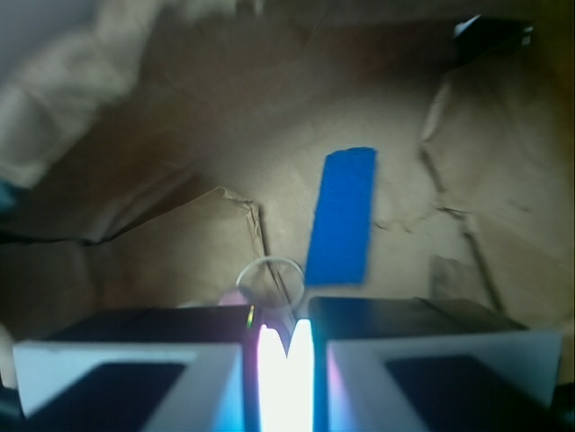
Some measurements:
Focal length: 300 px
the blue sponge seen at (x=342, y=216) long side: 7 cm
required jaw opening for the blue sponge seen at (x=342, y=216): 3 cm
